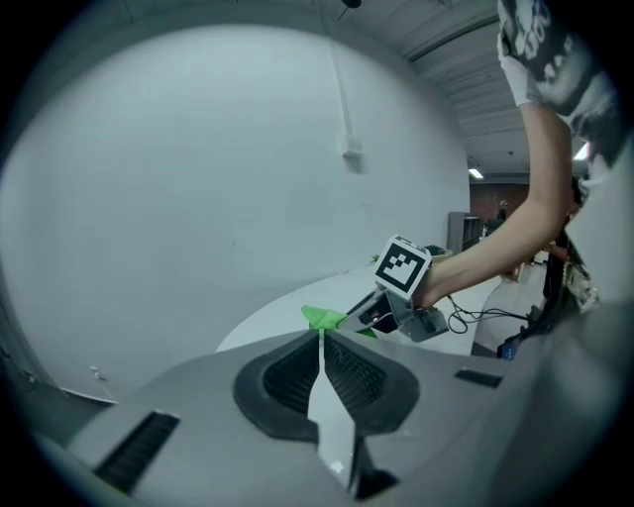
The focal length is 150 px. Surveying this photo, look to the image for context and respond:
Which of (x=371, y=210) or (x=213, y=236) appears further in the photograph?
(x=371, y=210)

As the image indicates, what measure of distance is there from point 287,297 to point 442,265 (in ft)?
1.568

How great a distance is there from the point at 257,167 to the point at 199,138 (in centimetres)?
24.7

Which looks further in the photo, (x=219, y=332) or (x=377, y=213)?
(x=377, y=213)

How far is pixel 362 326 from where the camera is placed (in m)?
0.229

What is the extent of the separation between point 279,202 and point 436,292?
1.763ft

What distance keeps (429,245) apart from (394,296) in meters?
1.146

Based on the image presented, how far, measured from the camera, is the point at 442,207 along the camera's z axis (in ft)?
3.469

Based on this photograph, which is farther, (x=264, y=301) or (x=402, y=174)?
(x=402, y=174)

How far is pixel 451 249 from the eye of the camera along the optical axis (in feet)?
3.786

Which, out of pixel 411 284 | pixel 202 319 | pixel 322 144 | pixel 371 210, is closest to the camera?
pixel 411 284

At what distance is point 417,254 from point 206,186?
61.5 cm

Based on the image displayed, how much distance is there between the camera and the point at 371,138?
0.649m

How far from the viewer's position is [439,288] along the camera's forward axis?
18.2cm

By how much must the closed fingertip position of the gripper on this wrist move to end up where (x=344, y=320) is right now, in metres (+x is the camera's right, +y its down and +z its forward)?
(0.036, 0.064, 0.138)

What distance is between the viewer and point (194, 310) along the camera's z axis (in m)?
0.456

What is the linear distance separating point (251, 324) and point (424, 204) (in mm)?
1235

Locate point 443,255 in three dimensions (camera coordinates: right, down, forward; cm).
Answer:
(57.9, 1.0, 58.0)

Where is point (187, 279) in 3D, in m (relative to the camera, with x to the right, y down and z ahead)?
(-0.476, 0.094, 0.433)

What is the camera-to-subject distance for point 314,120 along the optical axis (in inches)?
20.42

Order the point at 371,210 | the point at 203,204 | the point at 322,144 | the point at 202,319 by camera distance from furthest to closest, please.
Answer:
the point at 371,210 → the point at 322,144 → the point at 202,319 → the point at 203,204

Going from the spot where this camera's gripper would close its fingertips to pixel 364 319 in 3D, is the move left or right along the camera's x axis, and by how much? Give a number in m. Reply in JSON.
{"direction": "right", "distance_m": 0.065}

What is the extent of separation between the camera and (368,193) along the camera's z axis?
0.695 metres

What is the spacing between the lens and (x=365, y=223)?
2.349 ft

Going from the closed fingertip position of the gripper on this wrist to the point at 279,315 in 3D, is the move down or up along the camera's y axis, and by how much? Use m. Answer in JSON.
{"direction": "down", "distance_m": 0.135}

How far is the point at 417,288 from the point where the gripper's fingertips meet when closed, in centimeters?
16.3

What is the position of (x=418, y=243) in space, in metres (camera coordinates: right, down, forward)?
(0.712, -0.078, 0.954)
